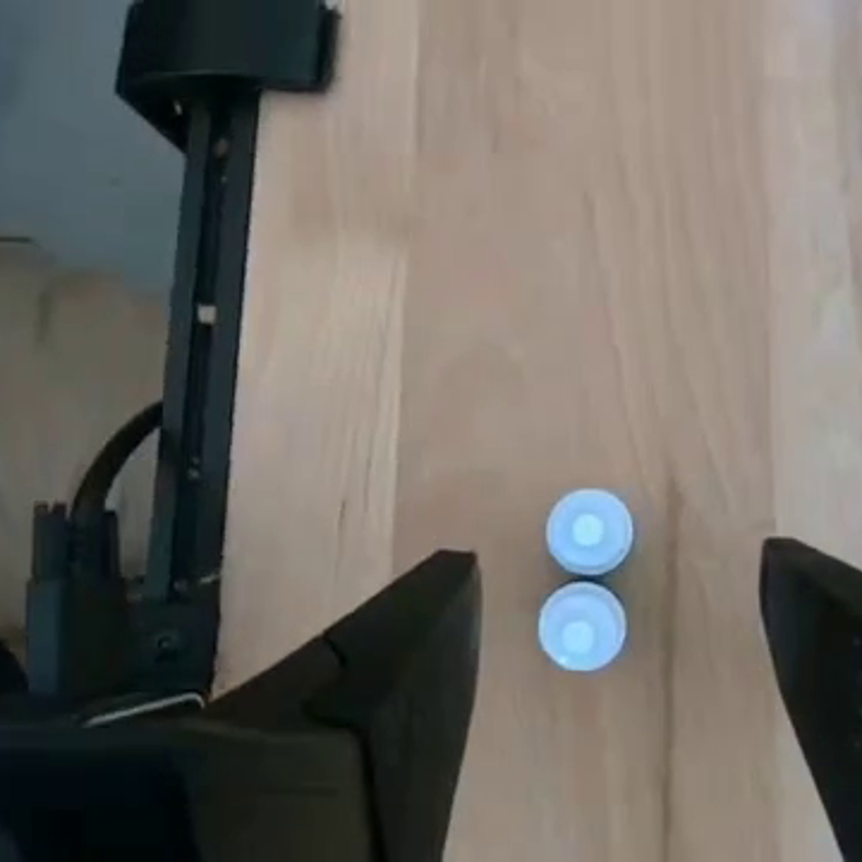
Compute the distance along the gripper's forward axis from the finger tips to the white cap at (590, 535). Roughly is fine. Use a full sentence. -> Along where the gripper points, the separation between its tips and the white cap at (590, 535) is 4 centimeters.
